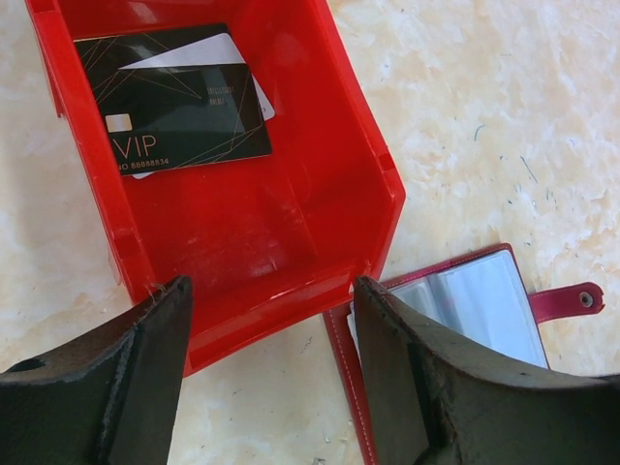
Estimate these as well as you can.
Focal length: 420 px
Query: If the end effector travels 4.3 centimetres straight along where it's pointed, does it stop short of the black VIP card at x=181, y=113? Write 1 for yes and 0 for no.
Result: 1
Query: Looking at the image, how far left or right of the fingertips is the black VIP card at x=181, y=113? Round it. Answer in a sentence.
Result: The side-to-side move that centers the gripper on the black VIP card at x=181, y=113 is 5 centimetres to the left.
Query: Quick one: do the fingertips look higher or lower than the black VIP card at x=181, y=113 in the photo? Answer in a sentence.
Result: In the photo, the fingertips appear lower than the black VIP card at x=181, y=113.
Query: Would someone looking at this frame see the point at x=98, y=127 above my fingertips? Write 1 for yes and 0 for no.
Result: 1.
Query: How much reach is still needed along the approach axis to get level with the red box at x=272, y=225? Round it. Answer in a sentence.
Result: To be level with the red box at x=272, y=225, the gripper must still advance 8 centimetres.
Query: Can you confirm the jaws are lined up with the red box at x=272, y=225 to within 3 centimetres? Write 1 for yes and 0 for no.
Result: 0
